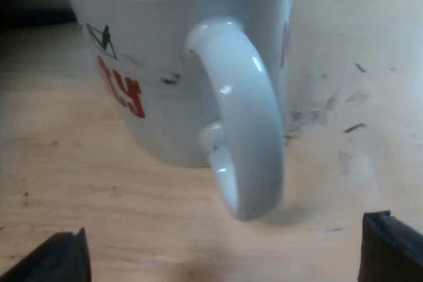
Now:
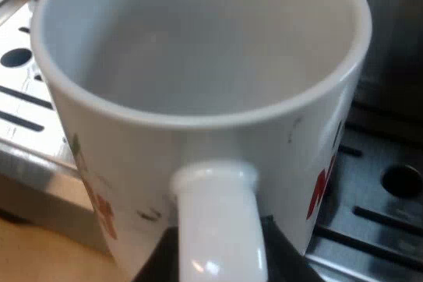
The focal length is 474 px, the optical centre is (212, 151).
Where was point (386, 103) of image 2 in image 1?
out of view
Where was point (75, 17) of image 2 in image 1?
out of view
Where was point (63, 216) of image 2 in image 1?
out of view
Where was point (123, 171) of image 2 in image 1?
moved
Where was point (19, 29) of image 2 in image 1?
out of view
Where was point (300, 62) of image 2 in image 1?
out of view
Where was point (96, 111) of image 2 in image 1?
moved
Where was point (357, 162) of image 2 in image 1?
out of view
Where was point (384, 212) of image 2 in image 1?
out of view
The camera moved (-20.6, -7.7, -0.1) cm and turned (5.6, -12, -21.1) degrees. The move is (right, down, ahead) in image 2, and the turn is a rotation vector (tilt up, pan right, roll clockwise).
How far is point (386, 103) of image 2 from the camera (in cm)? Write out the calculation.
Match in image 1: out of view, so can't triangulate
Depth by eye ≈ 25.5 cm
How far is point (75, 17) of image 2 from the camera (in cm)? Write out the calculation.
Match in image 1: out of view, so can't triangulate
Depth by eye ≈ 13.7 cm
